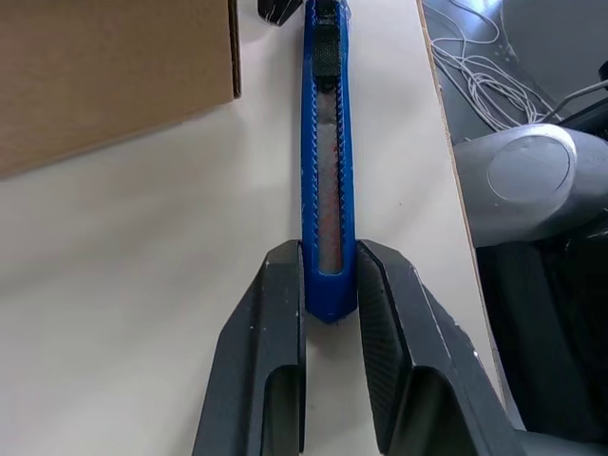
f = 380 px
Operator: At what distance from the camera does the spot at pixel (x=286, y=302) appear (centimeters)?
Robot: 7.0 centimeters
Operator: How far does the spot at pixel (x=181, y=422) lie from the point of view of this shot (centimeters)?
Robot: 9.3 centimeters
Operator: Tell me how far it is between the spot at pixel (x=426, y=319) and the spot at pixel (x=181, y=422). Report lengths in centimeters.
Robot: 6.7 centimeters
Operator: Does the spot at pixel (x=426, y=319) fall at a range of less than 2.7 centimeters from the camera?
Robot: No
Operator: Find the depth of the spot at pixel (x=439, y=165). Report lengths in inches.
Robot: 5.3 inches
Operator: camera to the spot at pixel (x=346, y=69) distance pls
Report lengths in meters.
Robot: 0.130 meters
